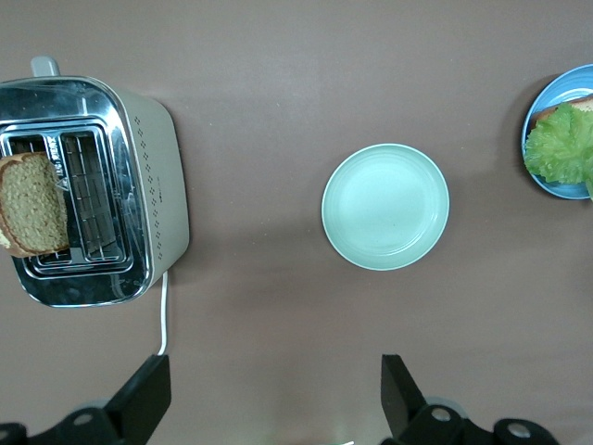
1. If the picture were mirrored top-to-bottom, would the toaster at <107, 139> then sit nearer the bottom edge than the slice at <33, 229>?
yes
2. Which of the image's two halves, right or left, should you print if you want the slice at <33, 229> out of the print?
right
